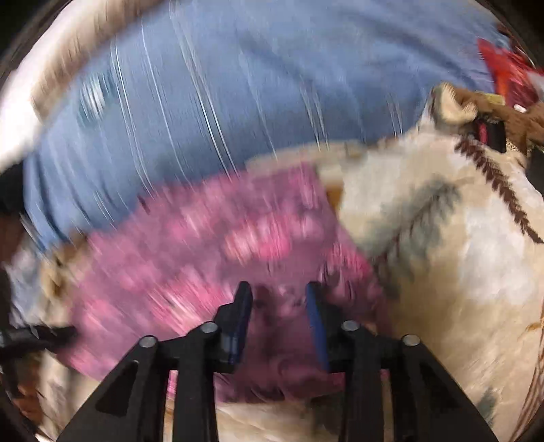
Between the spot at [255, 257] and the spot at [157, 174], which is nearer the lens?
Answer: The spot at [255, 257]
Between the spot at [120, 184] and the spot at [171, 311], which is nearer the lens?
Answer: The spot at [171, 311]
Between the spot at [308, 170] and the spot at [166, 304], which is nearer the lens?
Answer: The spot at [166, 304]
